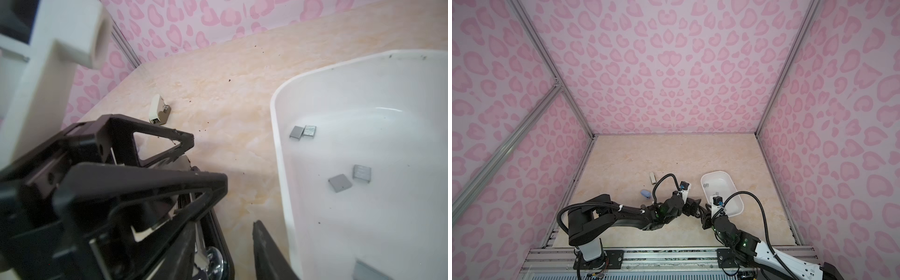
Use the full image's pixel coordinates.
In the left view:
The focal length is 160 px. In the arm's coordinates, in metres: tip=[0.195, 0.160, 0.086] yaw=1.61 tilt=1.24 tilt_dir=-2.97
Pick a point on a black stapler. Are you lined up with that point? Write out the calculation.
Black stapler: at (213, 263)
Where the gripper would land if it went straight down: (250, 254)
Error right in the picture ~ -0.029 m
Error up in the picture ~ -0.008 m
Picture right, in the arm's axes = (cos(yaw), sin(yaw)) = (cos(1.61), sin(1.61)) = (-0.039, 0.999)
Picture up, in the arm's axes = (-sin(yaw), cos(yaw)) = (-0.999, -0.039)
Move = error right * picture right + error up * picture up = -0.029 * (-0.039, 0.999) + (-0.008) * (-0.999, -0.039) = (0.009, -0.029) m
Goal = tip + move = (0.195, 0.160) + (0.009, -0.029) = (0.204, 0.131) m
Length of the move = sqrt(0.009**2 + (-0.029)**2) = 0.030 m
Lined up (within 0.02 m)? 0.030 >= 0.02, so no
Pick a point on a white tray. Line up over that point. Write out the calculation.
White tray: at (274, 109)
Where the gripper would land if it went straight down: (250, 254)
Error right in the picture ~ 0.054 m
Error up in the picture ~ 0.112 m
Picture right, in the arm's axes = (cos(yaw), sin(yaw)) = (cos(1.61), sin(1.61)) = (-0.039, 0.999)
Picture up, in the arm's axes = (-sin(yaw), cos(yaw)) = (-0.999, -0.039)
Move = error right * picture right + error up * picture up = 0.054 * (-0.039, 0.999) + 0.112 * (-0.999, -0.039) = (-0.114, 0.050) m
Goal = tip + move = (0.195, 0.160) + (-0.114, 0.050) = (0.081, 0.210) m
Length of the move = sqrt((-0.114)**2 + 0.050**2) = 0.124 m
Lined up already (within 0.02 m)? 0.124 >= 0.02, so no
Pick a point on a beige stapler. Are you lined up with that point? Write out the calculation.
Beige stapler: at (158, 111)
Where the gripper would land if it went straight down: (250, 254)
Error right in the picture ~ -0.163 m
Error up in the picture ~ 0.250 m
Picture right, in the arm's axes = (cos(yaw), sin(yaw)) = (cos(1.61), sin(1.61)) = (-0.039, 0.999)
Picture up, in the arm's axes = (-sin(yaw), cos(yaw)) = (-0.999, -0.039)
Move = error right * picture right + error up * picture up = -0.163 * (-0.039, 0.999) + 0.250 * (-0.999, -0.039) = (-0.243, -0.173) m
Goal = tip + move = (0.195, 0.160) + (-0.243, -0.173) = (-0.048, -0.013) m
Length of the move = sqrt((-0.243)**2 + (-0.173)**2) = 0.298 m
Lined up (within 0.02 m)? 0.298 >= 0.02, so no
